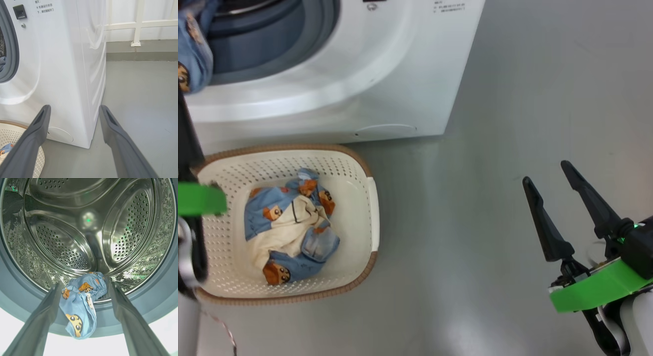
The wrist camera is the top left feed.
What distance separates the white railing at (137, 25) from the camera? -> Approx. 88.0 centimeters
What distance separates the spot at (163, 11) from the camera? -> Approx. 86.1 centimeters
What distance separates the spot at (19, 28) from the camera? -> Approx. 21.0 centimeters
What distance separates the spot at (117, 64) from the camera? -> Approx. 92.2 centimeters
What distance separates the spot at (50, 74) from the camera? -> Approx. 24.4 centimeters
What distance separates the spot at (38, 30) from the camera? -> Approx. 19.0 centimeters
